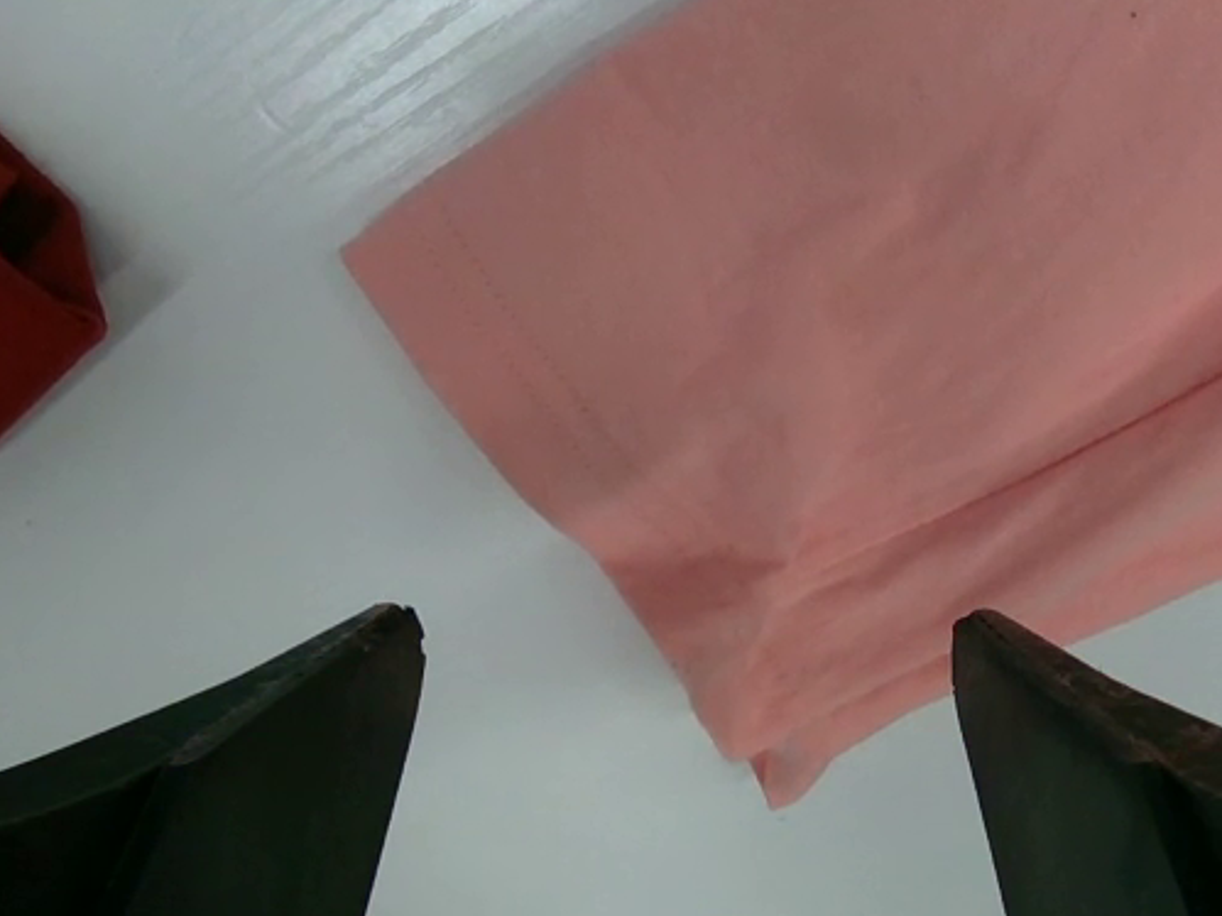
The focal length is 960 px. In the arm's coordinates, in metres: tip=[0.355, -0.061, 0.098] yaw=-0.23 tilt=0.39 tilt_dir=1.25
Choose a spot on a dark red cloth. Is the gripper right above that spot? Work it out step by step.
Dark red cloth: at (18, 312)
Going straight down, the gripper lands at: (685, 427)
Offset right in the picture ≈ -0.123 m
Offset up in the picture ≈ 0.034 m
Picture right, in the arm's axes = (cos(yaw), sin(yaw)) = (cos(-0.23), sin(-0.23)) = (0.974, -0.228)
Picture up, in the arm's axes = (-sin(yaw), cos(yaw)) = (0.228, 0.974)
Move = offset right × picture right + offset up × picture up = -0.123 × (0.974, -0.228) + 0.034 × (0.228, 0.974) = (-0.112, 0.061) m
Goal = tip + move = (0.355, -0.061) + (-0.112, 0.061) = (0.243, 0.000) m
Distance to move = √((-0.112)² + 0.061²) = 0.128 m
Lined up (within 0.02 m)? 0.128 ≥ 0.02, so no
